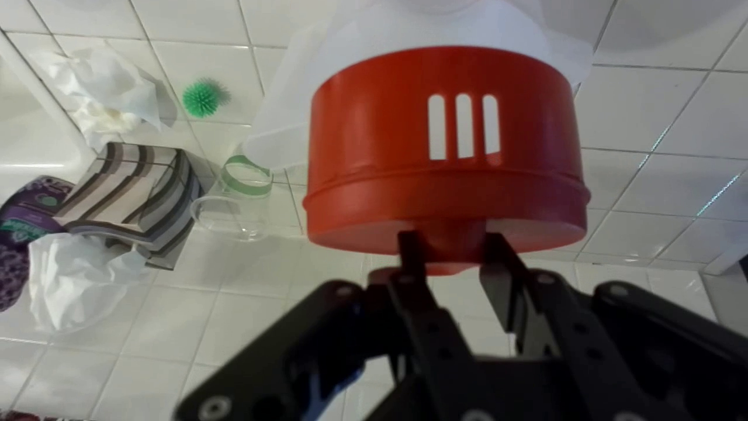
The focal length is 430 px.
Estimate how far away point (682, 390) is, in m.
0.103
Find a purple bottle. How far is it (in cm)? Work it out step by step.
Location: (30, 209)
Endpoints: (12, 305), (41, 176)
Size in pixels = sqrt((41 - 12)^2 + (305 - 176)^2) = 132 px
Real size ≈ 20.1 cm
Distance = focal length * real size / size in pixels = 430 * 20.1 / 132 = 65.5 cm
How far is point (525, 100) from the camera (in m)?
0.144
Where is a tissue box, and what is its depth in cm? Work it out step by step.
Location: (128, 202)
Endpoints: (116, 238), (154, 146)
Size in pixels = sqrt((154 - 116)^2 + (238 - 146)^2) = 100 px
Real size ≈ 13.4 cm
Distance = focal length * real size / size in pixels = 430 * 13.4 / 100 = 57.6 cm
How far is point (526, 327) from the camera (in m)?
0.125
